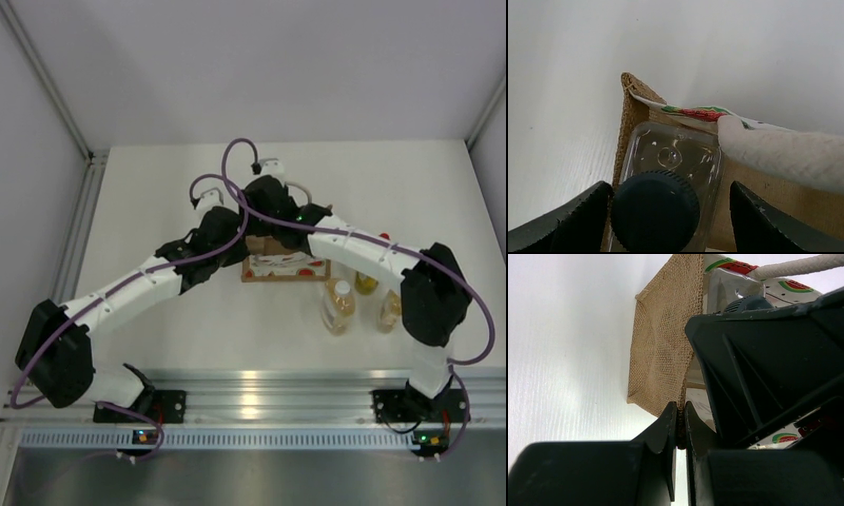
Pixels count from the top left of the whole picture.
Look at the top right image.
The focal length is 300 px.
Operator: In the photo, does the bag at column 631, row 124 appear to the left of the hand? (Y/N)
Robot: Y.
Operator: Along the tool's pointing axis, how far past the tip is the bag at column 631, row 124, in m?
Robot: 0.020 metres.
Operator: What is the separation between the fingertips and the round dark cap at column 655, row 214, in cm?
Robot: 3.6 centimetres.
